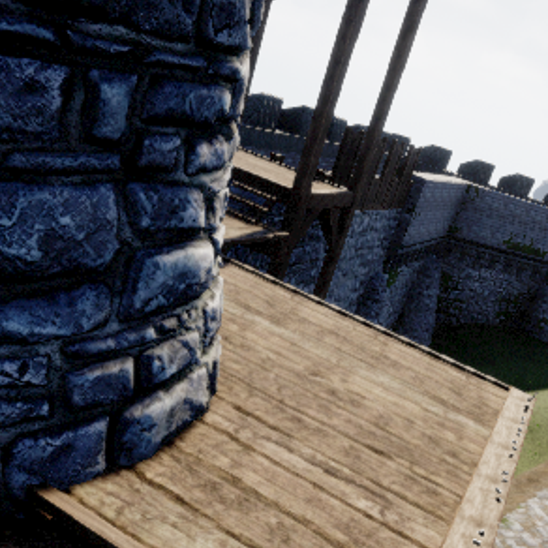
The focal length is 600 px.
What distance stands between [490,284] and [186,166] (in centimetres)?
3157

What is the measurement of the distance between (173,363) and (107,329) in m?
0.57

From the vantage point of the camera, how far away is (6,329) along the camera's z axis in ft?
9.74

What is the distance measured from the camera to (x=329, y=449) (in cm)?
439

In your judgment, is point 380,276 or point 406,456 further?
point 380,276

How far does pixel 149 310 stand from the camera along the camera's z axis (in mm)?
3744

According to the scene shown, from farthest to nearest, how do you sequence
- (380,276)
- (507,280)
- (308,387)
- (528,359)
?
(507,280) > (528,359) > (380,276) > (308,387)

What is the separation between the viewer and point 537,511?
49.8 ft

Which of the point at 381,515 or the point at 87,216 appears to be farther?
the point at 381,515

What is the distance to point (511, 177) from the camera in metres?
35.8

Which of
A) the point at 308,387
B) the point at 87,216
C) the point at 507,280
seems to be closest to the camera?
the point at 87,216

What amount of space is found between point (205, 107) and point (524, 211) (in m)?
30.5

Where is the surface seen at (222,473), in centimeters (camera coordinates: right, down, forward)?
(-34, 132, 378)

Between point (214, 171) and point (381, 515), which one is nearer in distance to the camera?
point (381, 515)

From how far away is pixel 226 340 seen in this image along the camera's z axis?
19.0 ft

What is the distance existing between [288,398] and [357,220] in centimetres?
1466

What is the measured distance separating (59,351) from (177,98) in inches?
59.7

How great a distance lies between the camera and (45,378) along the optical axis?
316 centimetres

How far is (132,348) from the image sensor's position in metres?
3.63

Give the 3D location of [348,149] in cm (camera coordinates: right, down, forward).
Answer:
(195, -306, 1620)

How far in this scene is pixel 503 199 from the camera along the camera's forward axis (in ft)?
100

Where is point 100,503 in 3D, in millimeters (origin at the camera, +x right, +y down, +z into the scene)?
(-953, 1272, 3176)

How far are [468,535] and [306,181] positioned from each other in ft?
28.8
